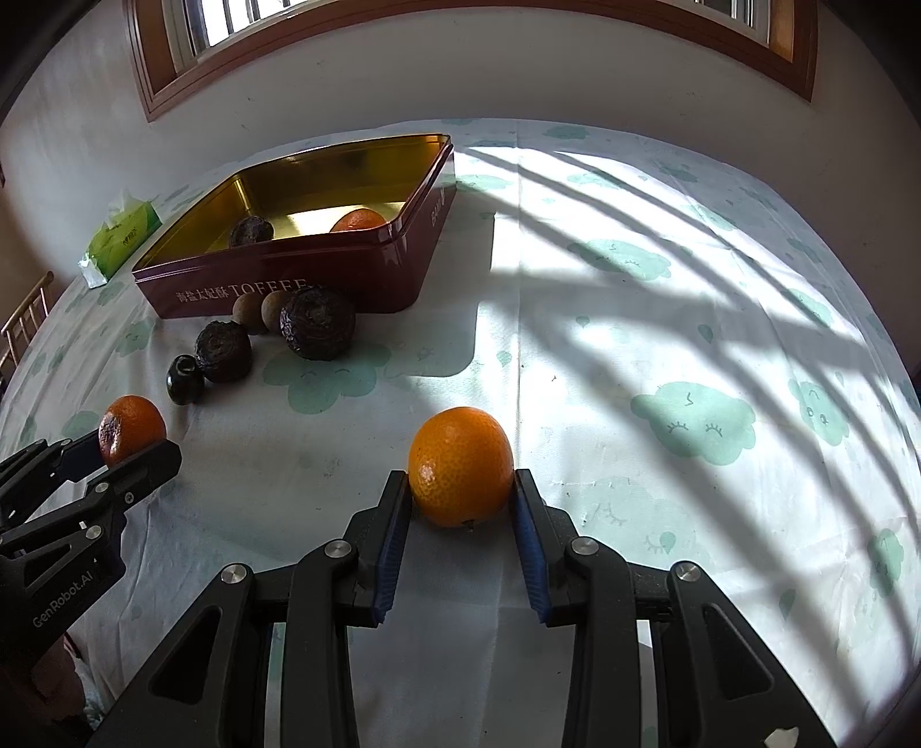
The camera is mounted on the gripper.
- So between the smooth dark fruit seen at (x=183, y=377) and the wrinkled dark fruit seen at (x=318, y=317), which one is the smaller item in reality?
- The smooth dark fruit
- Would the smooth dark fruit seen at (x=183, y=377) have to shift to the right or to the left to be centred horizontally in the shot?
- Right
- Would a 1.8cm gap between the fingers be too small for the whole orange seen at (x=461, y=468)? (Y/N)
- Y
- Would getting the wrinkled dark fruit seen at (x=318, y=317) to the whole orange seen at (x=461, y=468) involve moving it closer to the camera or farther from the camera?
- Closer
